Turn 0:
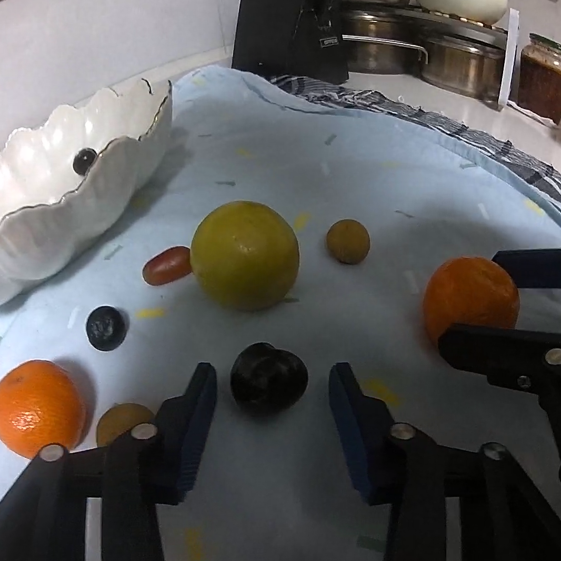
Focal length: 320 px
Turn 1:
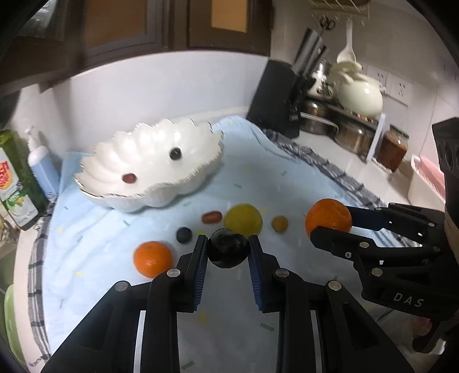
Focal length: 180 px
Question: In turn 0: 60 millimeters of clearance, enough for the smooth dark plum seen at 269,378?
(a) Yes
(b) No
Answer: (a)

